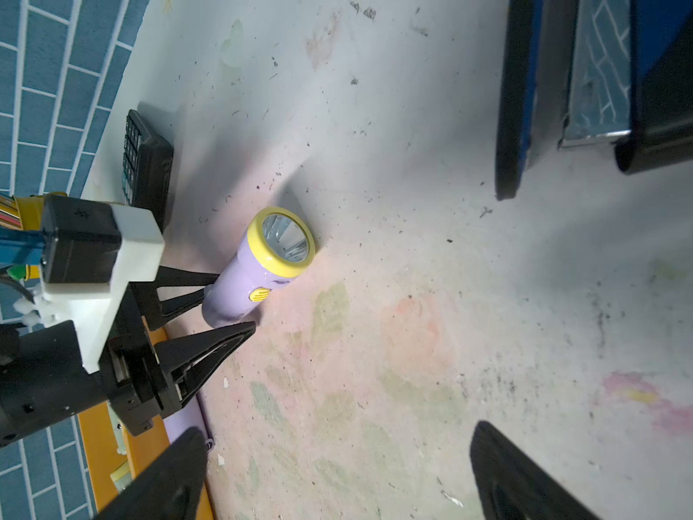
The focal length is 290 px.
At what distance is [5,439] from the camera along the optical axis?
0.475 ft

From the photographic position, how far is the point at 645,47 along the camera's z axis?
8.8 cm

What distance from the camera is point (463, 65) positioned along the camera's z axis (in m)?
0.15

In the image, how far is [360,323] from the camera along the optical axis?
0.631 ft

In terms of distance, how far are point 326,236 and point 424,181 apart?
74 mm

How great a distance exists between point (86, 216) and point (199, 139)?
195 mm

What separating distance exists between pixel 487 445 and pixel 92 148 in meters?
0.72

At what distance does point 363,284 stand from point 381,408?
7.5 cm

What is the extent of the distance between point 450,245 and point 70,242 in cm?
17.2

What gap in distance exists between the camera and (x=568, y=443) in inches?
5.18

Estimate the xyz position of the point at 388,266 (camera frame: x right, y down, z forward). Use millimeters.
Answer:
(25, 4, 177)

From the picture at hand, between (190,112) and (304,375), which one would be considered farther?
(190,112)

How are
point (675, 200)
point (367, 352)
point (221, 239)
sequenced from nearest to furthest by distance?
point (675, 200), point (367, 352), point (221, 239)

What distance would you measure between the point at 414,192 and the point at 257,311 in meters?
0.17

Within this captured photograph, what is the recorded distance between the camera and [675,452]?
11.3 centimetres

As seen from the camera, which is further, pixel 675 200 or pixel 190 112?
pixel 190 112

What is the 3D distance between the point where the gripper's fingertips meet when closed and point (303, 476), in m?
0.19

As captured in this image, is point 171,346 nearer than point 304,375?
Yes

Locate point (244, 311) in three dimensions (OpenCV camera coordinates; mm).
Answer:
(-83, 40, 232)

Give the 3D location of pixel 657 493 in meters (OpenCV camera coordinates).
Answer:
(0.120, 0.084, 0.116)

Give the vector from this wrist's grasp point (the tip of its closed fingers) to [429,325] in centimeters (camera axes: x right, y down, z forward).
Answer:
(5.0, -1.9, 7.2)

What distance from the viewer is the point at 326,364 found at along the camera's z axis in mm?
212

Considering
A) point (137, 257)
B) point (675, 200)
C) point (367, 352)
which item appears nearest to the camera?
point (675, 200)

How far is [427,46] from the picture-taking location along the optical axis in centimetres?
15.6

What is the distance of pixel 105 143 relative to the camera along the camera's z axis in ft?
1.50

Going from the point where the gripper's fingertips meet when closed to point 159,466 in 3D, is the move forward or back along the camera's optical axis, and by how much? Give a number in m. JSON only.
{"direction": "back", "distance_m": 0.022}

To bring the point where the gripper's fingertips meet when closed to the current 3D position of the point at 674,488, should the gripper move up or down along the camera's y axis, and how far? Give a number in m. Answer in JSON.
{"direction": "down", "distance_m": 0.026}
